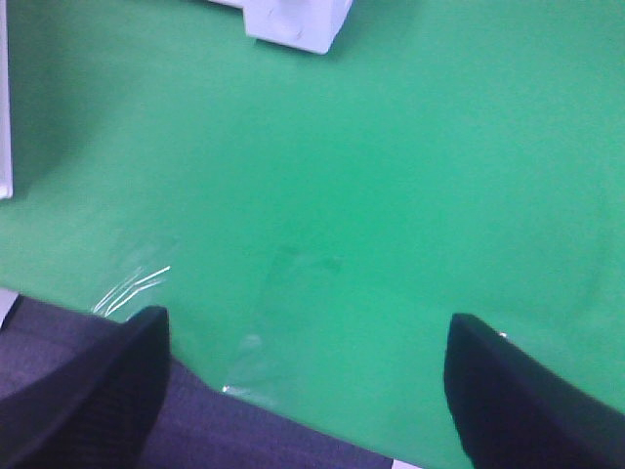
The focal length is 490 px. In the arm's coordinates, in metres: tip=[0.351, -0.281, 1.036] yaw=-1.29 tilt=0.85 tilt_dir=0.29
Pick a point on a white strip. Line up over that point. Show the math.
White strip: pixel (7, 297)
Where the gripper would land: (305, 435)
Error right in the image ≈ -0.258 m
Error up in the image ≈ 0.111 m
Image right, in the arm's axes = (cos(yaw), sin(yaw)) = (cos(-1.29), sin(-1.29)) = (0.277, -0.961)
Image up, in the arm's axes = (-sin(yaw), cos(yaw)) = (0.961, 0.277)
Move = error right · image right + error up · image up = -0.258 · (0.277, -0.961) + 0.111 · (0.961, 0.277) = (0.035, 0.279) m
New position = tip + move = (0.351, -0.281) + (0.035, 0.279) = (0.386, -0.002) m
Length of the move = √(0.035² + 0.279²) = 0.281 m
Already lined up (within 0.02 m)? 0.281 ≥ 0.02, so no
